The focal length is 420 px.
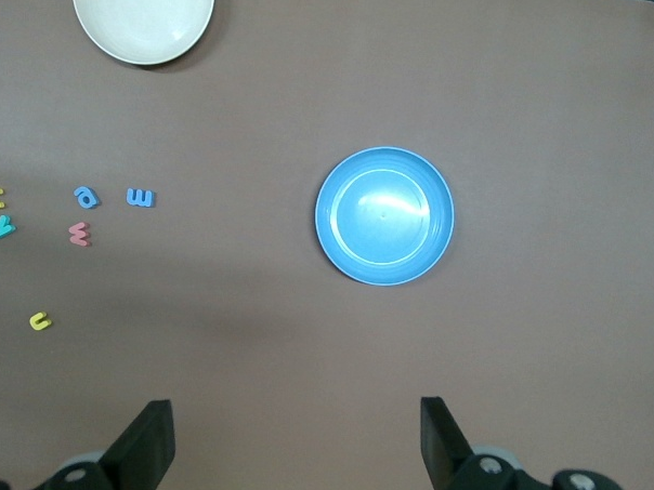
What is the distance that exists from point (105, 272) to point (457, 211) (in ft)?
1.75

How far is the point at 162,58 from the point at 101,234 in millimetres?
271

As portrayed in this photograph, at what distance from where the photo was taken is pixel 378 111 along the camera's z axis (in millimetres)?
612

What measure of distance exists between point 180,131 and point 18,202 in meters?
0.27

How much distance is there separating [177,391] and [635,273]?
0.72 m

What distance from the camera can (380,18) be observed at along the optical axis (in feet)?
1.98

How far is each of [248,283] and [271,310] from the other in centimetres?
5.3

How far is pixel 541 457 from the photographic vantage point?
64.2cm

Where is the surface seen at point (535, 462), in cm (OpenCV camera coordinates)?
(32.5, 34.0, 64.2)

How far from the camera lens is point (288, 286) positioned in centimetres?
62.8

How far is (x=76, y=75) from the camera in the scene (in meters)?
0.61

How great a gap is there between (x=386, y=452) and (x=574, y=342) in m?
0.33

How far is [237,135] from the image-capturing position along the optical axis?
615 mm

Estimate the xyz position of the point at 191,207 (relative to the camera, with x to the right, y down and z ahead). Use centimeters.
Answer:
(-20.2, -5.6, 62.2)

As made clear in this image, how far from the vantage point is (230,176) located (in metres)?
0.62

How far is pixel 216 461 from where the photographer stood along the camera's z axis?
2.122 ft

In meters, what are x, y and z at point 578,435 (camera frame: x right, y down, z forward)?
(0.390, 0.295, 0.639)

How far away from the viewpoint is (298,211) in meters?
0.62
